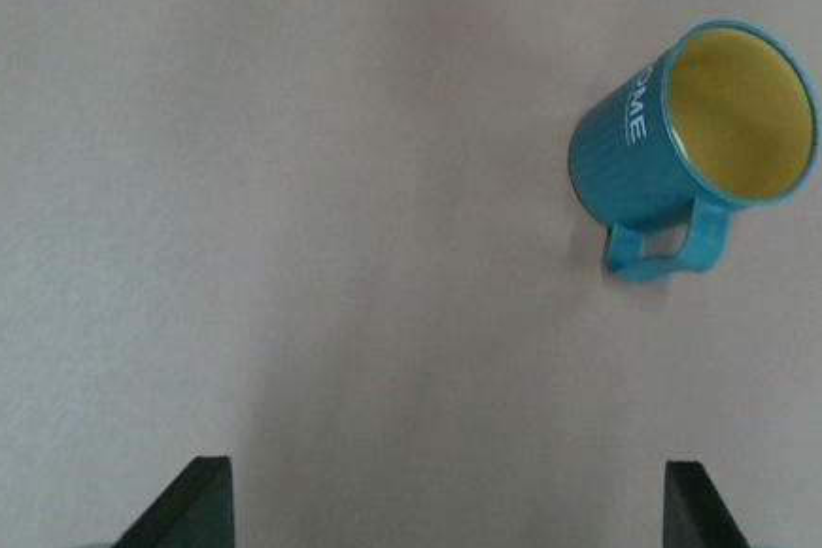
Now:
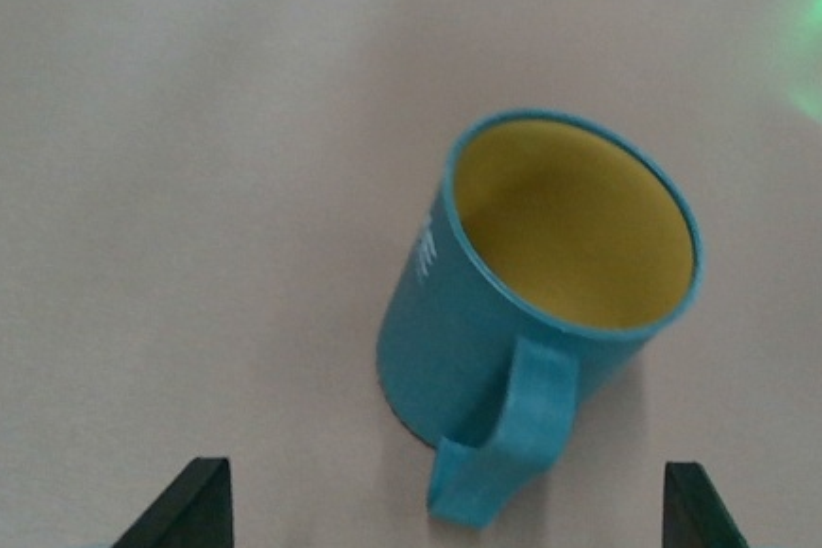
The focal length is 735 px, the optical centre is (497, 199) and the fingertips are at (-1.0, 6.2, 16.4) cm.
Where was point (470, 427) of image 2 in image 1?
[643, 225]
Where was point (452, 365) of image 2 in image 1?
[641, 196]
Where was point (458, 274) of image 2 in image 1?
[661, 151]
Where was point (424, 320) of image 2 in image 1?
[624, 164]
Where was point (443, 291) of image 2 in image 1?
[645, 156]
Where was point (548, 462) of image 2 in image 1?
[706, 267]
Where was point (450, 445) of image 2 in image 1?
[623, 230]
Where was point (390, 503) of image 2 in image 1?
[573, 259]
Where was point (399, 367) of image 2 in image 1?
[594, 178]
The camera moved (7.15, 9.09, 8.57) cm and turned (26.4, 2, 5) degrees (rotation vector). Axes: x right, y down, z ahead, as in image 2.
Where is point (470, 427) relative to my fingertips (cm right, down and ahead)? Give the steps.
In image 1: (643, 225)
Lens distortion: small
With the camera's turn undone = (643, 225) rotated by (-26.4, -2, -5) degrees = (652, 580)
Shift in x = 652 − 470 = 182 px
Pixels from centre = 652 − 497 = 155 px
Depth = (focal length × move right − pixels from centre × move ahead) / shift = (735 × 7.15 − 155 × 8.57) / 182 = (5255.25 − 1328.35) / 182 = 3926.9 / 182 = 21.6 cm
Right of the camera = (x − centre x) × depth / focal length = (470 − 497) × 21.6 / 735 = -0.8 cm
Down from the camera = (y − centre y) × depth / focal length = (427 − 199) × 21.6 / 735 = 6.7 cm
Offset = (right, down, depth) − fingertips = (-0.8, 6.7, 21.6) − (-1.0, 6.2, 16.4) = (0.2, 0.5, 5.2) cm
If I closed now, would that point be between the fingertips? no
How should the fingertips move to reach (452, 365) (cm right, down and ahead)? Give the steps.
In image 1: (641, 196)
Lens distortion: small
With the camera's turn undone = (641, 196) rotated by (-26.4, -2, -5) degrees = (643, 545)
Shift in x = 643 − 452 = 191 px
Pixels from centre = 643 − 497 = 146 px
Depth = (focal length × move right − pixels from centre × move ahead) / shift = (735 × 7.15 − 146 × 8.57) / 191 = (5255.25 − 1251.22) / 191 = 4004.03 / 191 = 21.0 cm
Right of the camera = (x − centre x) × depth / focal length = (452 − 497) × 21.0 / 735 = -1.3 cm
Down from the camera = (y − centre y) × depth / focal length = (365 − 199) × 21.0 / 735 = 4.7 cm
Offset = (right, down, depth) − fingertips = (-1.3, 4.7, 21.0) − (-1.0, 6.2, 16.4) = (-0.3, -1.5, 4.6) cm
If I closed now, would that point be between the fingertips? no
